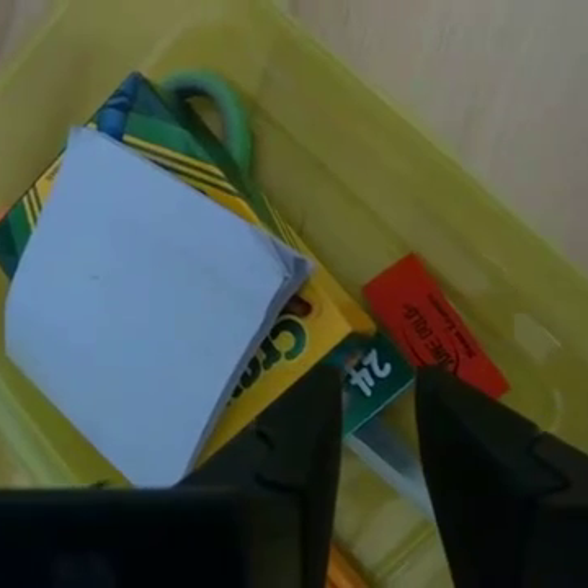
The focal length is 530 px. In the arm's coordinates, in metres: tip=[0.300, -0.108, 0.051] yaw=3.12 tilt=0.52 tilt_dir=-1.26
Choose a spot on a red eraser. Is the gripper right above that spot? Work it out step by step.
Red eraser: pixel (433, 329)
Where the gripper would land: (400, 385)
Offset right in the picture ≈ 0.010 m
Offset up in the picture ≈ 0.016 m
Picture right, in the arm's axes = (cos(yaw), sin(yaw)) = (cos(3.12), sin(3.12)) = (-1.000, 0.022)
Picture up, in the arm's axes = (-sin(yaw), cos(yaw)) = (-0.022, -1.000)
Move = offset right · picture right + offset up · picture up = 0.010 · (-1.000, 0.022) + 0.016 · (-0.022, -1.000) = (-0.010, -0.016) m
Goal = tip + move = (0.300, -0.108) + (-0.010, -0.016) = (0.290, -0.124) m
Length of the move = √((-0.010)² + (-0.016)²) = 0.019 m
Lined up (within 0.02 m)? 0.019 < 0.02, so yes
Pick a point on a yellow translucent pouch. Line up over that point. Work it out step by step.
Yellow translucent pouch: pixel (577, 329)
Where the gripper would land: (400, 385)
Offset right in the picture ≈ 0.056 m
Offset up in the picture ≈ 0.017 m
Picture right, in the arm's axes = (cos(yaw), sin(yaw)) = (cos(3.12), sin(3.12)) = (-1.000, 0.022)
Picture up, in the arm's axes = (-sin(yaw), cos(yaw)) = (-0.022, -1.000)
Move = offset right · picture right + offset up · picture up = 0.056 · (-1.000, 0.022) + 0.017 · (-0.022, -1.000) = (-0.056, -0.016) m
Goal = tip + move = (0.300, -0.108) + (-0.056, -0.016) = (0.244, -0.124) m
Length of the move = √((-0.056)² + (-0.016)²) = 0.058 m
Lined up already (within 0.02 m)? 0.058 ≥ 0.02, so no
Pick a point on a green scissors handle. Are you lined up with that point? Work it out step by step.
Green scissors handle: pixel (226, 111)
Where the gripper would land: (400, 385)
Offset right in the picture ≈ -0.054 m
Offset up in the picture ≈ 0.088 m
Picture right, in the arm's axes = (cos(yaw), sin(yaw)) = (cos(3.12), sin(3.12)) = (-1.000, 0.022)
Picture up, in the arm's axes = (-sin(yaw), cos(yaw)) = (-0.022, -1.000)
Move = offset right · picture right + offset up · picture up = -0.054 · (-1.000, 0.022) + 0.088 · (-0.022, -1.000) = (0.052, -0.089) m
Goal = tip + move = (0.300, -0.108) + (0.052, -0.089) = (0.352, -0.197) m
Length of the move = √(0.052² + (-0.089)²) = 0.103 m
Lined up (within 0.02 m)? 0.103 ≥ 0.02, so no
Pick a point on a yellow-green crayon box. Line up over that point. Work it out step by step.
Yellow-green crayon box: pixel (324, 329)
Where the gripper would land: (400, 385)
Offset right in the picture ≈ -0.017 m
Offset up in the picture ≈ 0.015 m
Picture right, in the arm's axes = (cos(yaw), sin(yaw)) = (cos(3.12), sin(3.12)) = (-1.000, 0.022)
Picture up, in the arm's axes = (-sin(yaw), cos(yaw)) = (-0.022, -1.000)
Move = offset right · picture right + offset up · picture up = -0.017 · (-1.000, 0.022) + 0.015 · (-0.022, -1.000) = (0.017, -0.015) m
Goal = tip + move = (0.300, -0.108) + (0.017, -0.015) = (0.317, -0.123) m
Length of the move = √(0.017² + (-0.015)²) = 0.023 m
Lined up already (within 0.02 m)? 0.023 ≥ 0.02, so no
